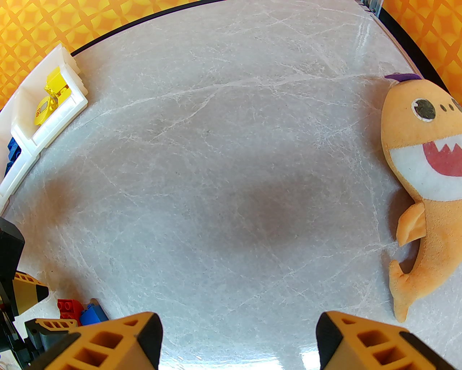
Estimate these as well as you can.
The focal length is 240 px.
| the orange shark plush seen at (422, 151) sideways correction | right: 15 centimetres |
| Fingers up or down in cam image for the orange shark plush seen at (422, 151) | up |
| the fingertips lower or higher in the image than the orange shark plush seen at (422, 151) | lower |
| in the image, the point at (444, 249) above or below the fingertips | above |
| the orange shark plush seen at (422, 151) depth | 15 centimetres |
